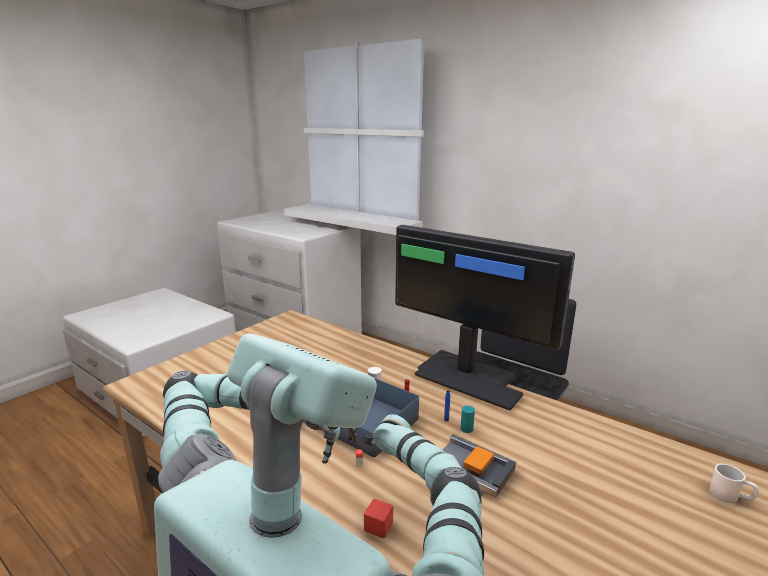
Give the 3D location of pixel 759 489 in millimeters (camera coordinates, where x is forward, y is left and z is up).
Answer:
(1349, -1083, -581)

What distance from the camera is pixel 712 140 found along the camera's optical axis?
229.3 cm

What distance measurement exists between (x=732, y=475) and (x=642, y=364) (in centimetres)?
155.2

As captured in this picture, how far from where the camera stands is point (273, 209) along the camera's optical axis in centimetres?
439.3

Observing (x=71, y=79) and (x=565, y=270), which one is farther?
(x=71, y=79)

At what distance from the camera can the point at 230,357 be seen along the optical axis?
6.806 ft

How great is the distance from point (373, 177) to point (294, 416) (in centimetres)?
288.7

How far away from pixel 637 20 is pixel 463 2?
1005 millimetres

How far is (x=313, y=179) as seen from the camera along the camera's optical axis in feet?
11.967

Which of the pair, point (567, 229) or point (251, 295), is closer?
point (567, 229)

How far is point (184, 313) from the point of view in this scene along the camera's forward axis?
3.043 meters

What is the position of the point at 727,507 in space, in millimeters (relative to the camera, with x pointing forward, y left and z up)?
(1285, -944, -603)

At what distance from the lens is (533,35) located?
104.21 inches

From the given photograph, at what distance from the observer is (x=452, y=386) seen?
183.1 centimetres

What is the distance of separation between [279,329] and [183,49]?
2596 millimetres

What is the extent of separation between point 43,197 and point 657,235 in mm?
3770

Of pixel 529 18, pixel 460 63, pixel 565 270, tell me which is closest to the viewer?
pixel 565 270

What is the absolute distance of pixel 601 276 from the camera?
2.780 meters

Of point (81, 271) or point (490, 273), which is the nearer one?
point (490, 273)

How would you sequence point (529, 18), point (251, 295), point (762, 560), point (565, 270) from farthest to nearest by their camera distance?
point (251, 295) → point (529, 18) → point (565, 270) → point (762, 560)

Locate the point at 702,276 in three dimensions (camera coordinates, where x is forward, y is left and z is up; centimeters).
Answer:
(247.2, -168.4, 6.1)

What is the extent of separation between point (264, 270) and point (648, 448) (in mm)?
2596

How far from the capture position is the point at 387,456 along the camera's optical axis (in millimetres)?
1472
